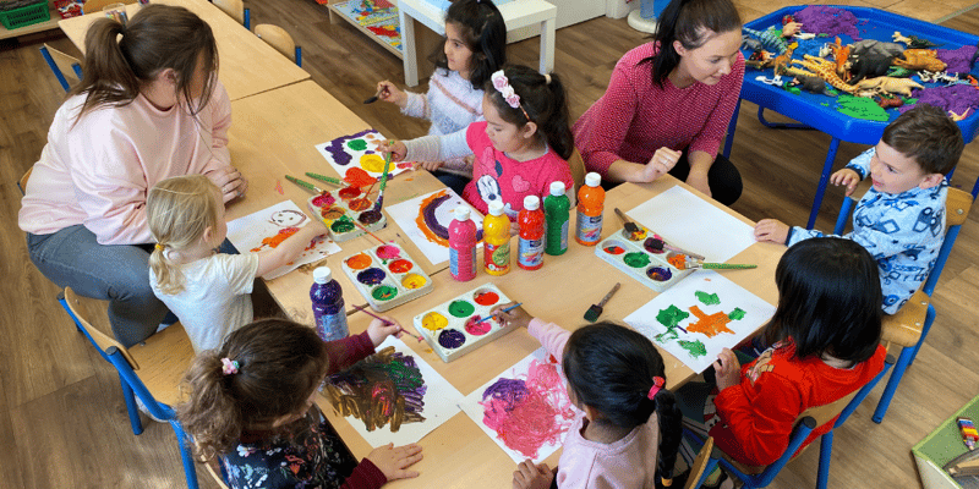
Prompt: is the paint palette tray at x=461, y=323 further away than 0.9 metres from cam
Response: yes

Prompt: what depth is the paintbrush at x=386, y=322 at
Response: roughly 1.91 metres

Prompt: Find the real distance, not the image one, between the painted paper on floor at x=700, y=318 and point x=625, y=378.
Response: roughly 0.50 metres

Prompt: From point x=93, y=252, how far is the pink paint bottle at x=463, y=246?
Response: roughly 1.05 metres

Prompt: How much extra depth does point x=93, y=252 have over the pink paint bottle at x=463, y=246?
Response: roughly 0.30 metres

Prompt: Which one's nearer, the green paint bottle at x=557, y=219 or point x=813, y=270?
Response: point x=813, y=270

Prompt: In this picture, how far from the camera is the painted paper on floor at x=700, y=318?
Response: roughly 1.96 metres

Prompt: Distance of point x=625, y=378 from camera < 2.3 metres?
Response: yes

